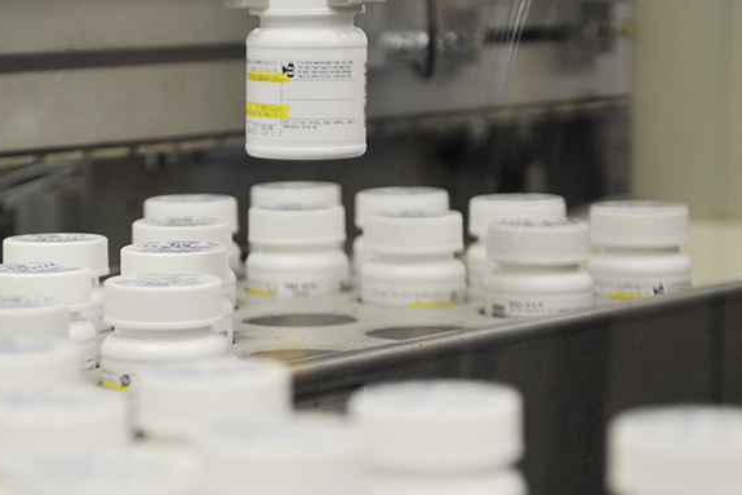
How broad is the printed bottle label seen at (307, 96)? Round it.
About 2 in.

Give the depth of the printed bottle label seen at (307, 96) relative to the camera. Round it.
About 38 in.

